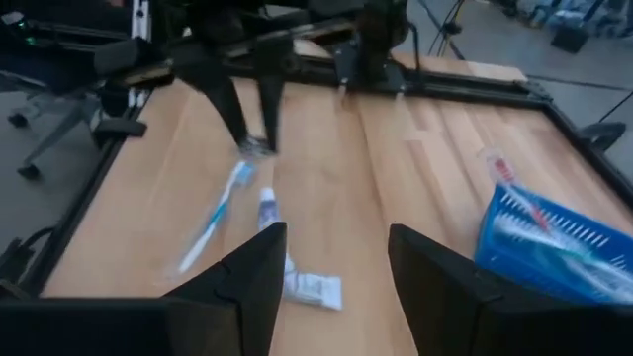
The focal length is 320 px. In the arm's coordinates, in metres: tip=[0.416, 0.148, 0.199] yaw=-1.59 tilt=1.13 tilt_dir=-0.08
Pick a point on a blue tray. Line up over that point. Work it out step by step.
Blue tray: at (598, 237)
Where the gripper would land: below the picture
Offset right in the picture ≈ 0.339 m
Offset up in the picture ≈ 0.145 m
Picture right, in the arm's axes = (cos(yaw), sin(yaw)) = (cos(-1.59), sin(-1.59)) = (-0.019, -1.000)
Picture up, in the arm's axes = (-sin(yaw), cos(yaw)) = (1.000, -0.019)
Move = offset right · picture right + offset up · picture up = 0.339 · (-0.019, -1.000) + 0.145 · (1.000, -0.019) = (0.139, -0.342) m
Target = tip + move = (0.416, 0.148) + (0.139, -0.342) = (0.555, -0.194) m
Length of the move = √(0.139² + (-0.342)²) = 0.369 m
Lined up before the move (within 0.02 m)? 0.369 ≥ 0.02, so no
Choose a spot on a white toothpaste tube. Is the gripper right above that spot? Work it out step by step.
White toothpaste tube: at (311, 288)
Where the gripper would land: below the picture
Offset right in the picture ≈ 0.011 m
Offset up in the picture ≈ 0.076 m
Picture right, in the arm's axes = (cos(yaw), sin(yaw)) = (cos(-1.59), sin(-1.59)) = (-0.019, -1.000)
Picture up, in the arm's axes = (-sin(yaw), cos(yaw)) = (1.000, -0.019)
Move = offset right · picture right + offset up · picture up = 0.011 · (-0.019, -1.000) + 0.076 · (1.000, -0.019) = (0.076, -0.012) m
Target = tip + move = (0.416, 0.148) + (0.076, -0.012) = (0.492, 0.136) m
Length of the move = √(0.076² + (-0.012)²) = 0.077 m
Lined up (within 0.02 m)? 0.077 ≥ 0.02, so no
